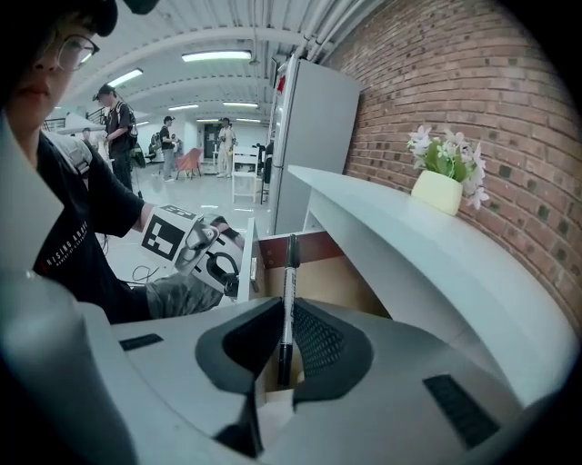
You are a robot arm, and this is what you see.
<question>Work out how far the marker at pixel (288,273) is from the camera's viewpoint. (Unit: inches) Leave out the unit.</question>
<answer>4.8</answer>
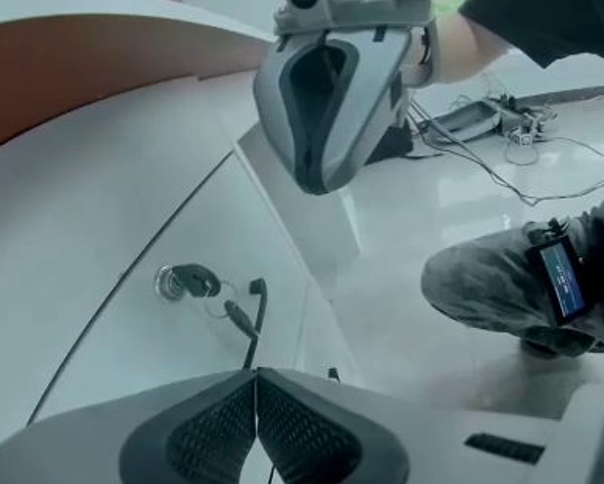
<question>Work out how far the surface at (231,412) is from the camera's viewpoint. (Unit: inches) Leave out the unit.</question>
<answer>3.1</answer>
